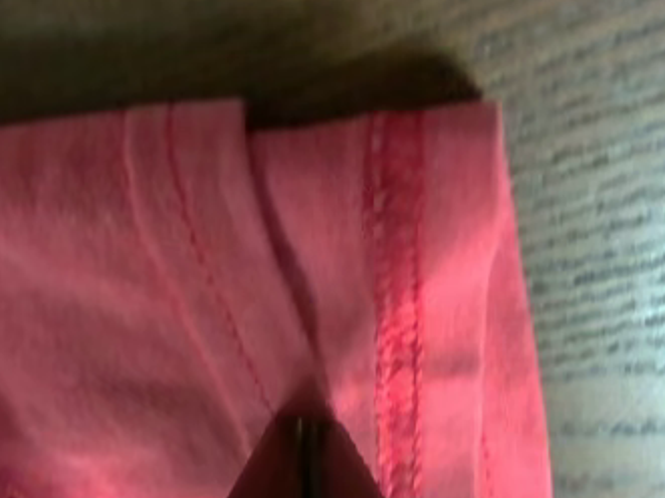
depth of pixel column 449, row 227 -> I'd estimate 8.3 cm.
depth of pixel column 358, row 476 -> I'd estimate 7.5 cm.
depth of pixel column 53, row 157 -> I'd estimate 8.5 cm.
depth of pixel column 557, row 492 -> I'd estimate 10.5 cm.
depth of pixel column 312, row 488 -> I'd estimate 7.3 cm.
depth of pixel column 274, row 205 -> I'd estimate 8.5 cm.
